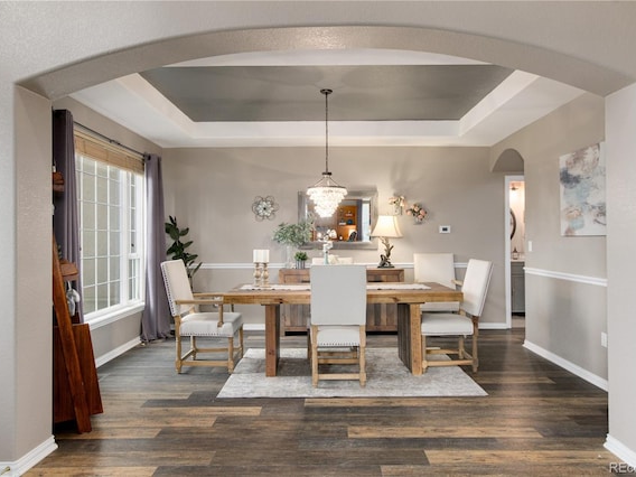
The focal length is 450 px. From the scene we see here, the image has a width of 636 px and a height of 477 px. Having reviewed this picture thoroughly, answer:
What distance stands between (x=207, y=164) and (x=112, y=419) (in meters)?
3.77

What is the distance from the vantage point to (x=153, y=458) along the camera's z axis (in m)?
2.54

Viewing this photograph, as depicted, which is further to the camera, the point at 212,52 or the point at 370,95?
the point at 370,95

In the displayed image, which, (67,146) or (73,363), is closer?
(73,363)

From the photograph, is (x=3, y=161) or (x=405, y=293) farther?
(x=405, y=293)

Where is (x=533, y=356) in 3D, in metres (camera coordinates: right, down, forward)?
(2.18, 1.19, 4.57)

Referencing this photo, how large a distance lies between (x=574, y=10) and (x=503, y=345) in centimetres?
367

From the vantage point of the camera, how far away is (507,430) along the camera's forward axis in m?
2.83

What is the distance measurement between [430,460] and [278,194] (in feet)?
14.0

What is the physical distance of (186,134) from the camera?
17.8 feet

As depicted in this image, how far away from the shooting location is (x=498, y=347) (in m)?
4.96

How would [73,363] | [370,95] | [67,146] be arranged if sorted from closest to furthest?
[73,363], [67,146], [370,95]

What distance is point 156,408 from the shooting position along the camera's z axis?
10.7 feet

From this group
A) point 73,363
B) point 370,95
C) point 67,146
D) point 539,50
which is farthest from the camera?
point 370,95

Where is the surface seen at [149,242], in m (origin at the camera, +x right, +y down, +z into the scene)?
(-1.95, 0.04, 5.28)

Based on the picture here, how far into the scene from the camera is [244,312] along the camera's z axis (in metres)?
6.18

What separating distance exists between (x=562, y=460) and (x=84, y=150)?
4.32 m

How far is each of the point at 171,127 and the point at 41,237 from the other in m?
2.72

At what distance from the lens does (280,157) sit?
20.2ft

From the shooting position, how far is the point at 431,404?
10.7 feet

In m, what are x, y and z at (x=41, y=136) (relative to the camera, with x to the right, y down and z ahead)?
(-1.57, -0.58, 2.62)

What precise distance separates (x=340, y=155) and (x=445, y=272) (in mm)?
2068

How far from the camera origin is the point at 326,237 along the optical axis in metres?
6.06
